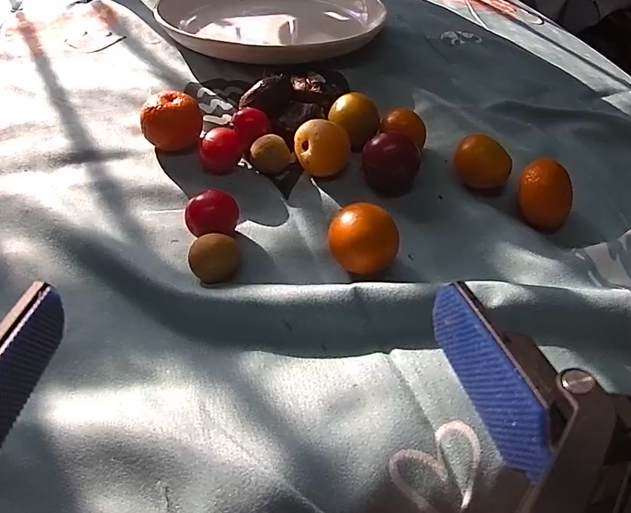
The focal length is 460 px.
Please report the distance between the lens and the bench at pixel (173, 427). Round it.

17 centimeters

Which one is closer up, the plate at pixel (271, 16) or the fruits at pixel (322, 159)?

The fruits

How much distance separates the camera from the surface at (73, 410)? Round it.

18 centimeters

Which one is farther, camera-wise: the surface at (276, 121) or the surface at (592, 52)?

The surface at (592, 52)

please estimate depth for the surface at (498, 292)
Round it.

22 centimeters

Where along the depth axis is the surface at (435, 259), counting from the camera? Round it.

27 centimeters

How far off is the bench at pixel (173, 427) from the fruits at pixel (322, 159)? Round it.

19 centimeters

